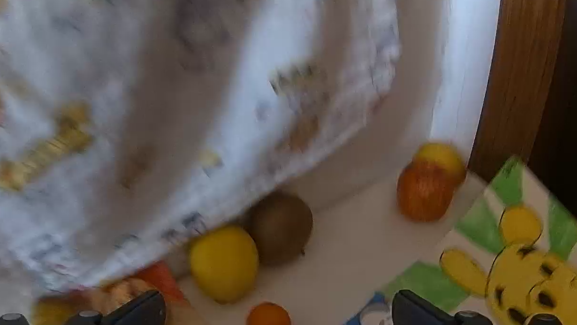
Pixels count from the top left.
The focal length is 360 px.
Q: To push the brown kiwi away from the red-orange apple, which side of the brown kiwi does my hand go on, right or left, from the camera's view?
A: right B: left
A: A: right
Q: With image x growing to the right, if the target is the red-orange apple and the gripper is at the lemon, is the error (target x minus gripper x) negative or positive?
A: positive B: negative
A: A: positive
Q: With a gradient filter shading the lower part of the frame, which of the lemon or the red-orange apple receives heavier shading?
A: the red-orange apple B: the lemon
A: B: the lemon
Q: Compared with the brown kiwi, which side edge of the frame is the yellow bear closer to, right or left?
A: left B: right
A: B: right
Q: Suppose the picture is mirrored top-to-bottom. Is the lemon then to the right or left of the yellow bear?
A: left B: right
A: A: left
